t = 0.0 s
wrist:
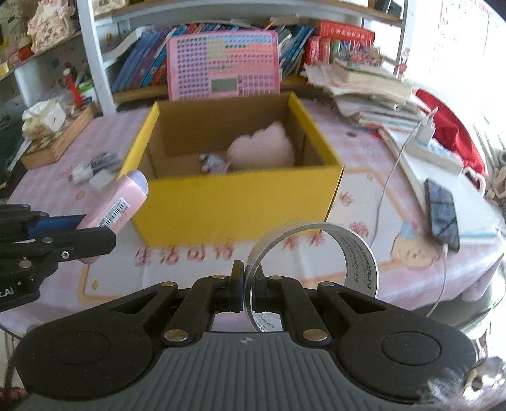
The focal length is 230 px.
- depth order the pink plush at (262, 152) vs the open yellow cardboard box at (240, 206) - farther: pink plush
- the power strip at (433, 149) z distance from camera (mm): 423
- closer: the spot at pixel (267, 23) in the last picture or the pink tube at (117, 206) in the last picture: pink tube at (117, 206) in the last picture
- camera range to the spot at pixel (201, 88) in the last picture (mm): 600
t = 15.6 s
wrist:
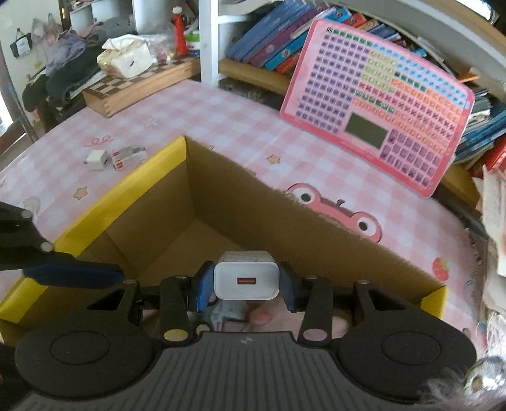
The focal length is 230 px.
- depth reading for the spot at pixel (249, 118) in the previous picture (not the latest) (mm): 399
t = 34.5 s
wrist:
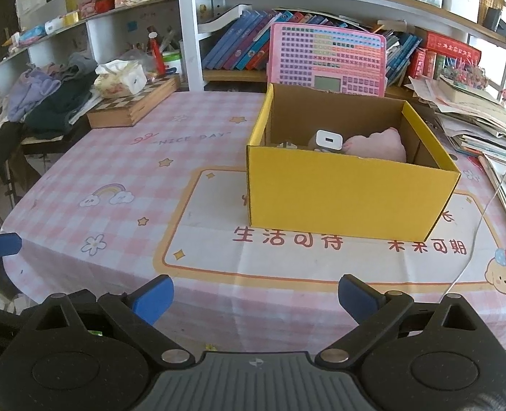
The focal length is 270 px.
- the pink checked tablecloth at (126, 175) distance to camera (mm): 442
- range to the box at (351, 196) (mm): 286
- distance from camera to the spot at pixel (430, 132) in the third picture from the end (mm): 403
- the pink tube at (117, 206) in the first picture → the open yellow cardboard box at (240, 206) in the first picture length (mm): 143
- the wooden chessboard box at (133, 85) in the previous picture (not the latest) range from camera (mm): 421
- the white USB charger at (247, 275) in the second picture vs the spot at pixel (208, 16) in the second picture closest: white USB charger at (247, 275) in the second picture
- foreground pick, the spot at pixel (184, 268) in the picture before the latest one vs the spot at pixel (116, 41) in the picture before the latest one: spot at pixel (184, 268) in the picture before the latest one
